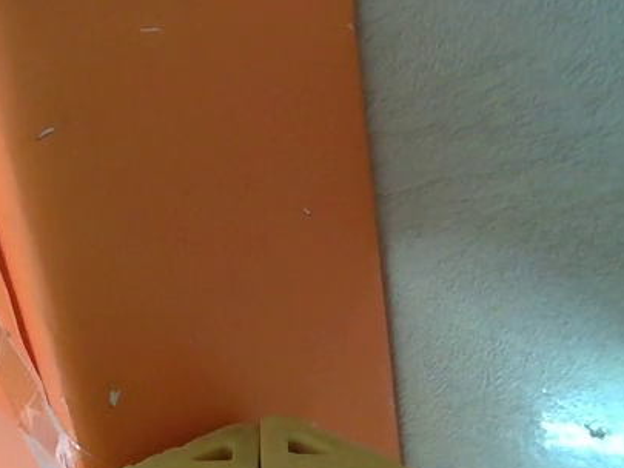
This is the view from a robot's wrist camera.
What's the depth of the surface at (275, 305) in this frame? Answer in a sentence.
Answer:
The camera's distance to the surface at (275, 305) comes out to 98 millimetres.
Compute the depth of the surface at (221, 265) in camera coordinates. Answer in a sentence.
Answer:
From the look of it, the surface at (221, 265) is 89 millimetres from the camera.
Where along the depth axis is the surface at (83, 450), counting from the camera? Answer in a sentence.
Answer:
The estimated depth of the surface at (83, 450) from the camera is 76 millimetres.
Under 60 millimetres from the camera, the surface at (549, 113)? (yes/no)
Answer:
no
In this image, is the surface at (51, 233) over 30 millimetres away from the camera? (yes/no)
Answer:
yes
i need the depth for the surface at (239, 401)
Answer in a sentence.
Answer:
The surface at (239, 401) is at a depth of 94 millimetres.
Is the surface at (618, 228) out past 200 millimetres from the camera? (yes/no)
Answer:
no
